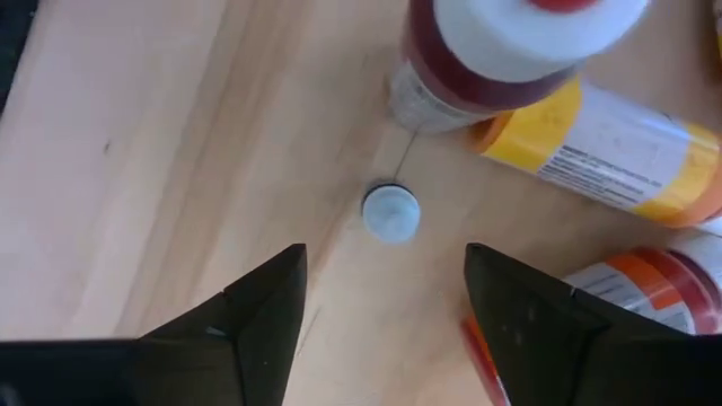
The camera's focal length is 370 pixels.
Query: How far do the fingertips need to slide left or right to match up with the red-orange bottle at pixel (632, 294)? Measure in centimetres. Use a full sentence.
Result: Laterally, the red-orange bottle at pixel (632, 294) lies away from the gripper tips by 7.8 cm right.
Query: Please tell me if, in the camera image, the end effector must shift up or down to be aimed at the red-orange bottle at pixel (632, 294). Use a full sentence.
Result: Pointing the TCP at the red-orange bottle at pixel (632, 294) means moving it in the image down.
